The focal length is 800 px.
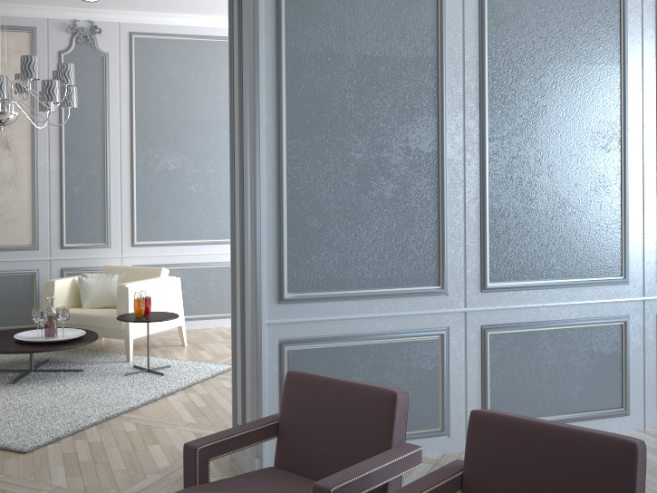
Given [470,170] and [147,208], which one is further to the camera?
[147,208]

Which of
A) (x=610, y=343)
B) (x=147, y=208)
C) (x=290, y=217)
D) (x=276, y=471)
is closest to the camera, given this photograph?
(x=276, y=471)

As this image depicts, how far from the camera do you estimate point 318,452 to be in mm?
2594

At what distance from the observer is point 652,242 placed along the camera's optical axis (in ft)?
13.8

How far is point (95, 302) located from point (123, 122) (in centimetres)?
160

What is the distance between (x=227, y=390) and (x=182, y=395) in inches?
11.2

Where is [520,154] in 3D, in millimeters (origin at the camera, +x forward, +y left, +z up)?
(3889, -917, 442)

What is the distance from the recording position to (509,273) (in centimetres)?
390

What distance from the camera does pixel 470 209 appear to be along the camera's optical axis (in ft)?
12.5

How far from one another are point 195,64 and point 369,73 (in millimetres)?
3689

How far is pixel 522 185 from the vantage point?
12.8 feet

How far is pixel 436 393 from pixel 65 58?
442cm

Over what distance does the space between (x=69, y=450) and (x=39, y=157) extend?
11.1ft

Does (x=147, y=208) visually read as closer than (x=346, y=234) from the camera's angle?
No

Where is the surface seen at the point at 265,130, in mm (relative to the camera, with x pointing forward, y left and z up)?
(3412, 272, 499)

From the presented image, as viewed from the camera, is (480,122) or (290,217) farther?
(480,122)

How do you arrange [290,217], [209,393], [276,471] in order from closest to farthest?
1. [276,471]
2. [290,217]
3. [209,393]

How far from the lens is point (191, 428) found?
4.19 metres

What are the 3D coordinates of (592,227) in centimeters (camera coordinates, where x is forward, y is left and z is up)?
(407, -130, 10)

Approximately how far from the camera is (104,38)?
6607mm

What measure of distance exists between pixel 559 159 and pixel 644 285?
81cm

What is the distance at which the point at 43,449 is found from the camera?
384cm

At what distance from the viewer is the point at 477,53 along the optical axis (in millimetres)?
3767
